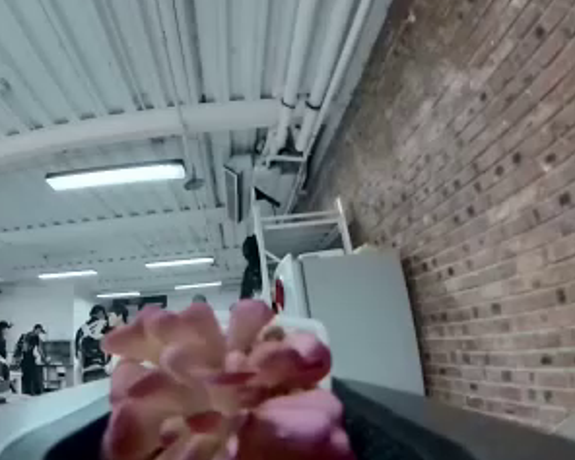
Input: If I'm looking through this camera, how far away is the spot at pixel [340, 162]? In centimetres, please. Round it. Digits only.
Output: 218
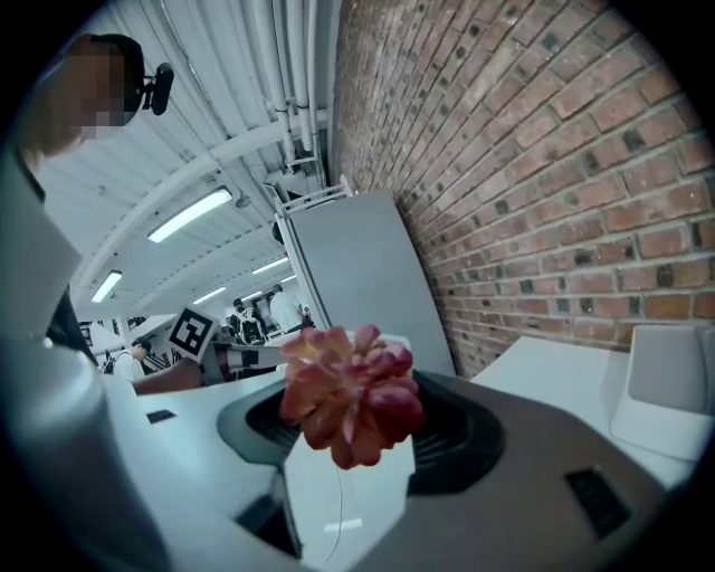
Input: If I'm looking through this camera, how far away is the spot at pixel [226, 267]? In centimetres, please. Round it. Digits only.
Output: 299
